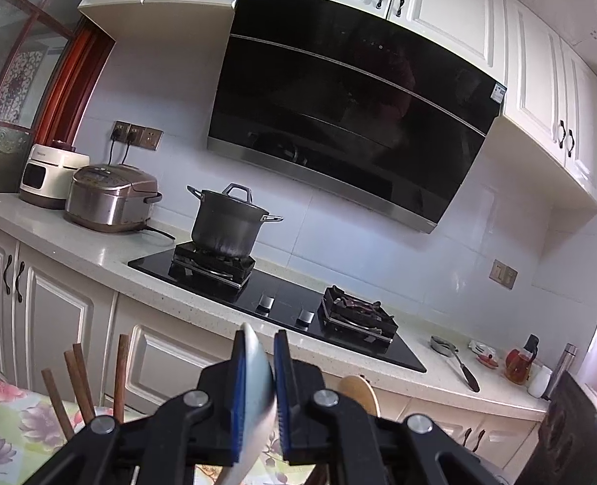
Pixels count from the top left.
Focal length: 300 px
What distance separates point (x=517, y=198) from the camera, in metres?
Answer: Estimated at 1.19 m.
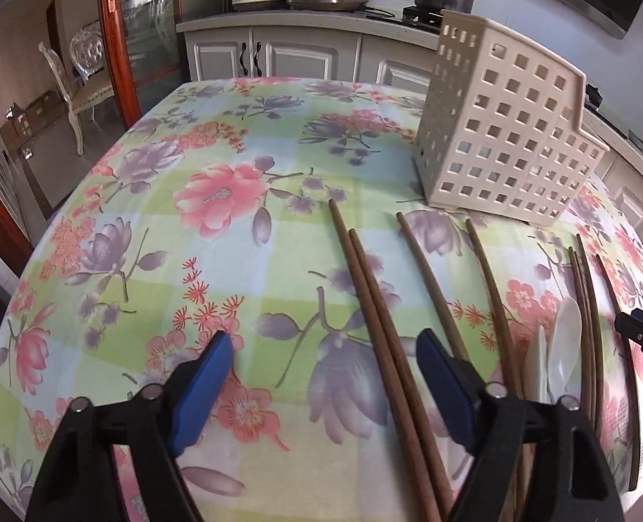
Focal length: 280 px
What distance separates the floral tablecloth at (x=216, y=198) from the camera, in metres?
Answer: Estimated at 0.20 m.
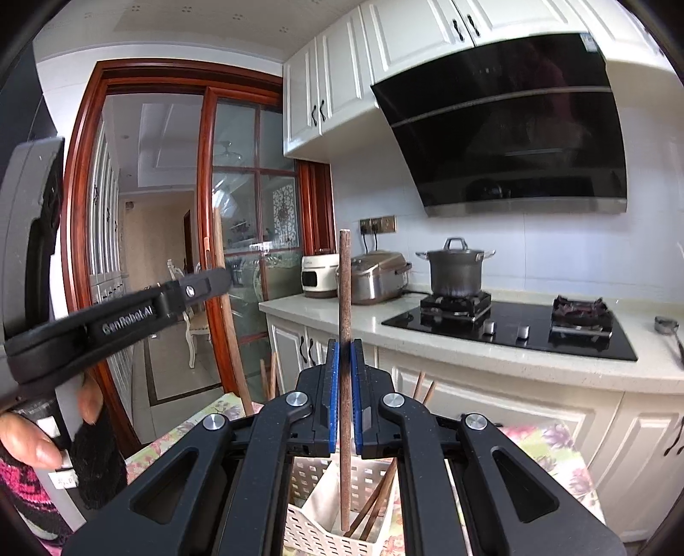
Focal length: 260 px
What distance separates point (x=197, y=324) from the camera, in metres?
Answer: Estimated at 2.38 m.
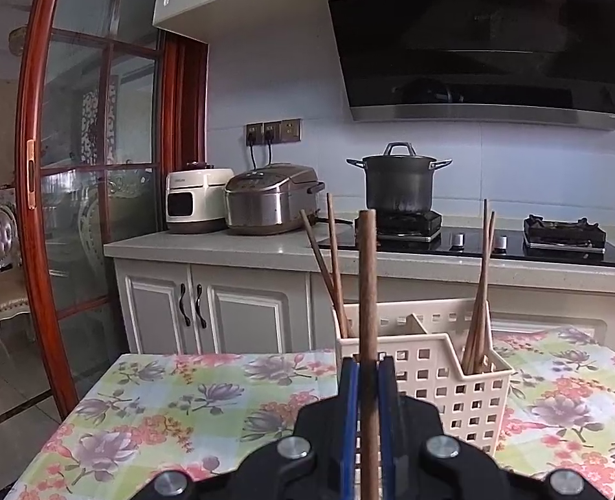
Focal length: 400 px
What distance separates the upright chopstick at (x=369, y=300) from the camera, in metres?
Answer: Estimated at 0.13 m.
